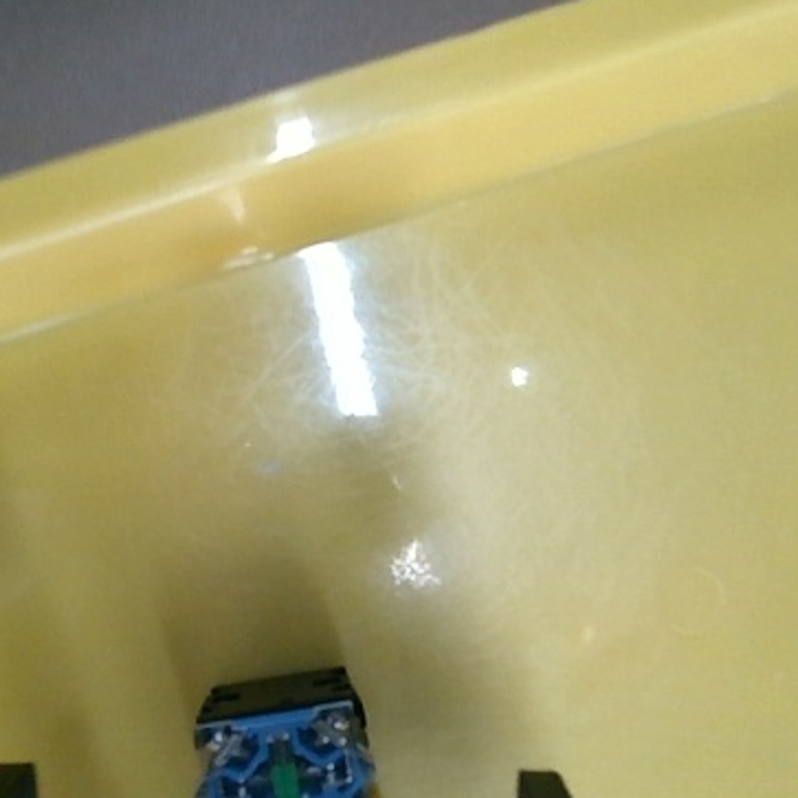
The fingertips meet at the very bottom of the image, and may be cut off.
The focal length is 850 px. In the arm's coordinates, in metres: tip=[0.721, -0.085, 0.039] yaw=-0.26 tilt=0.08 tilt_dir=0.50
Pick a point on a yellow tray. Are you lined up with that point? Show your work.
Yellow tray: pixel (559, 370)
Going straight down, the gripper lands at: (285, 772)
Error right in the picture ≈ 0.066 m
Error up in the picture ≈ 0.083 m
Picture right, in the arm's axes = (cos(yaw), sin(yaw)) = (cos(-0.26), sin(-0.26)) = (0.966, -0.257)
Picture up, in the arm's axes = (-sin(yaw), cos(yaw)) = (0.257, 0.966)
Move = error right × picture right + error up × picture up = 0.066 × (0.966, -0.257) + 0.083 × (0.257, 0.966) = (0.085, 0.063) m
Goal = tip + move = (0.721, -0.085) + (0.085, 0.063) = (0.806, -0.022) m
Distance to move = √(0.085² + 0.063²) = 0.106 m
Lined up (within 0.02 m)? 0.106 ≥ 0.02, so no
